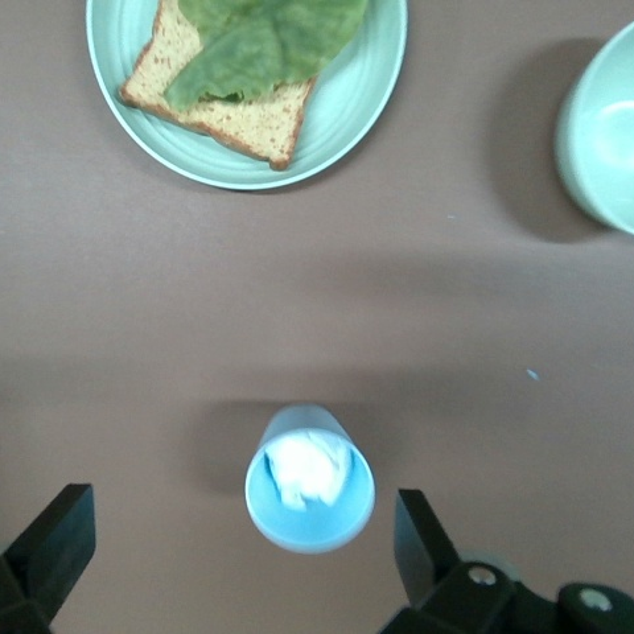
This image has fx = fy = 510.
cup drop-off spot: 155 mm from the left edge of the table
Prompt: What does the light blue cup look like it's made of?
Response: Probably plastic.

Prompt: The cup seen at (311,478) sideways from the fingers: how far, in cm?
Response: 3.2 right

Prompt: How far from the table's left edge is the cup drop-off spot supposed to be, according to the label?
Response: The label puts the cup drop-off spot 155 mm from the table's left edge.

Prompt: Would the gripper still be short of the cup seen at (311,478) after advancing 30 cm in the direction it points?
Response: No.

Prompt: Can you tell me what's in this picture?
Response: A robot gripper's dark fingers reach over a brownish-grey surface toward a light blue cup with something white inside, with a plate of bread and a green leaf at the top and part of a pale green bowl at the right.

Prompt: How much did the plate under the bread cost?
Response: I can't tell what the plate cost from a photo.

